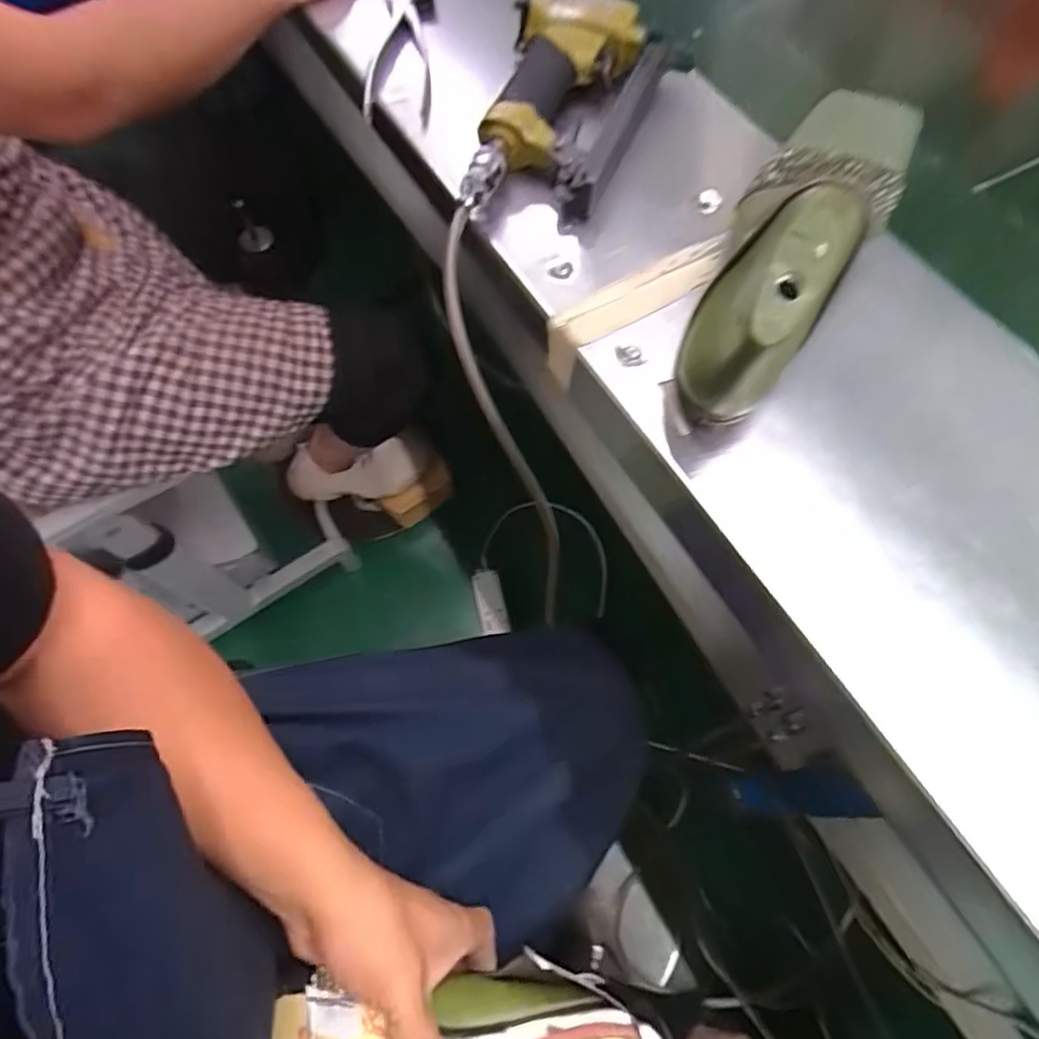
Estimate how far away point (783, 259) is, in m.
0.317
